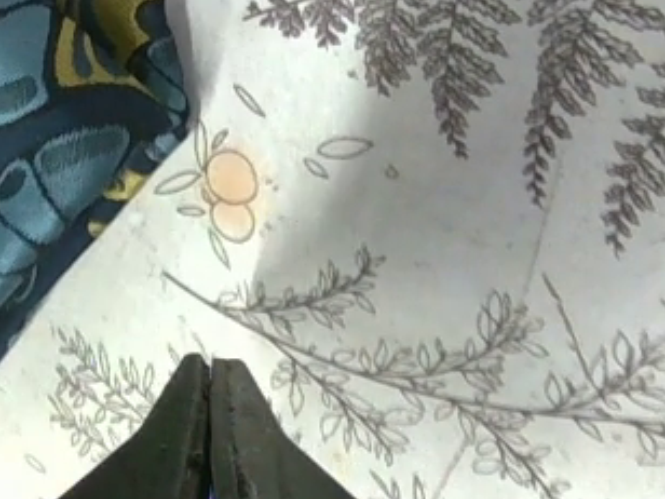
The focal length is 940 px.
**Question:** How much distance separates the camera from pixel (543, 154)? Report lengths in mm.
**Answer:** 136

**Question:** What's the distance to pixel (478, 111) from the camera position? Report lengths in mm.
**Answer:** 138

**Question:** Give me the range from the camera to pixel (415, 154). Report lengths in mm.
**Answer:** 144

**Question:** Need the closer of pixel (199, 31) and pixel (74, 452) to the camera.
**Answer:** pixel (199, 31)

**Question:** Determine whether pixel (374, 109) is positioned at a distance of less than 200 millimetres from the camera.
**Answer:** Yes.

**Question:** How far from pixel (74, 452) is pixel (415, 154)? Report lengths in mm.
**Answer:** 106

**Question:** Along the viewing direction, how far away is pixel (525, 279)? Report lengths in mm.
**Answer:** 144

